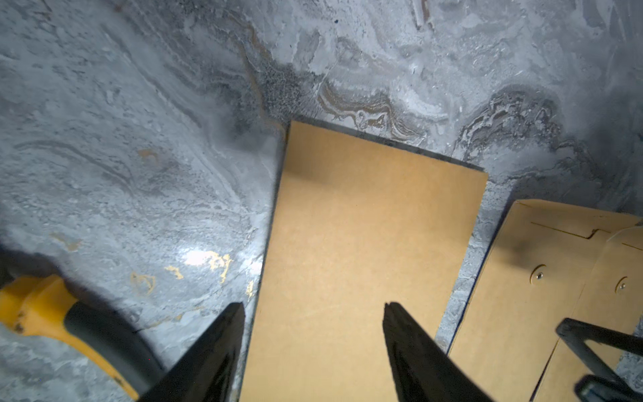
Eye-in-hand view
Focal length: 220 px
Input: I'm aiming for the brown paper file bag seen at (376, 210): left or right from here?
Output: right
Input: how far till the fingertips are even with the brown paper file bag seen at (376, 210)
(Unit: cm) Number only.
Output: 8.2
